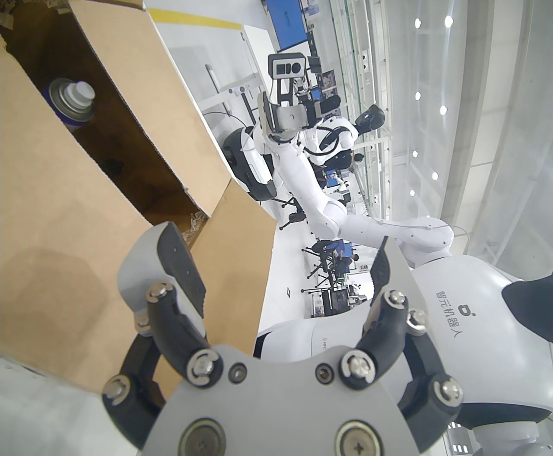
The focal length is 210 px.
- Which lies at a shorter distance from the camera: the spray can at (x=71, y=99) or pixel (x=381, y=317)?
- pixel (x=381, y=317)
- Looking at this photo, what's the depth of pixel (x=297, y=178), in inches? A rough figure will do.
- 21 inches, roughly.
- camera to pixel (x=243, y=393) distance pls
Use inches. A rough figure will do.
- Maybe 2 inches.
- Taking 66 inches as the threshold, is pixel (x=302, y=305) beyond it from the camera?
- yes
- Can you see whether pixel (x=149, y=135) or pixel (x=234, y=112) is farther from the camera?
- I'd go with pixel (x=234, y=112).
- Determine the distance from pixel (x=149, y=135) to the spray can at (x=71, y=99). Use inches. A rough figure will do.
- Around 3 inches.
